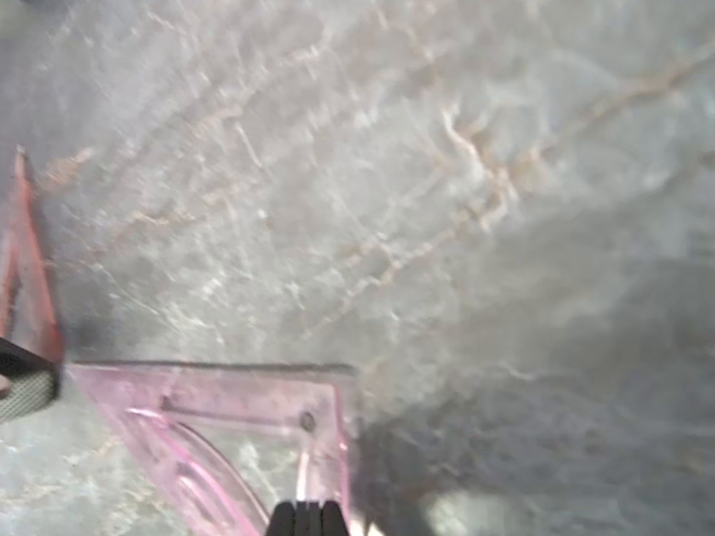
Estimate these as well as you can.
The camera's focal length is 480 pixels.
**I'd like to know which is nearer the camera: the point at 653,307 or the point at 149,98.**
the point at 653,307

**How far apart are the point at 78,216 and the point at 313,365 in real space, point to point, in millimetres?**
109 millimetres

**closest to cam between the point at 78,216 and the point at 351,374?**
the point at 351,374

**Guess how far the point at 313,365 is from the lens. Use millimetres.**
111 millimetres

